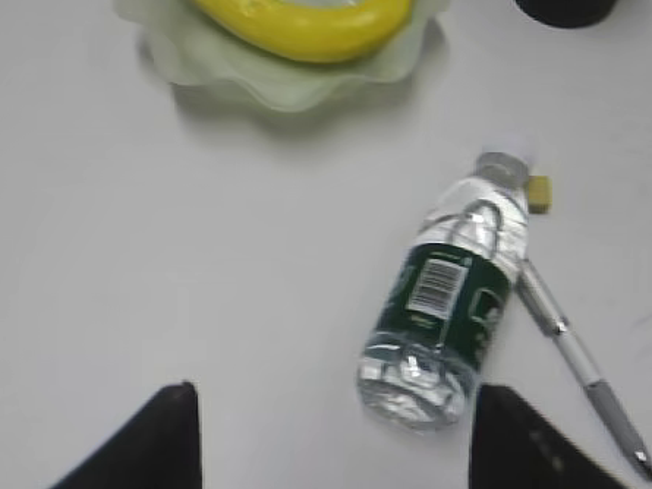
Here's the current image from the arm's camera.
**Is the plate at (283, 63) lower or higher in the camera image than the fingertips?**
In the camera image, the plate at (283, 63) appears higher than the fingertips.

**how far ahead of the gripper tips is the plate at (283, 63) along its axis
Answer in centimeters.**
Depth-wise, along the approach, the plate at (283, 63) lies in front of the fingers by 41.6cm.

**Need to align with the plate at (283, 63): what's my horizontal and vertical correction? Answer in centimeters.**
Pointing the fingers straight at the plate at (283, 63) calls for a shift of 3.0cm to the left and 1.1cm up.

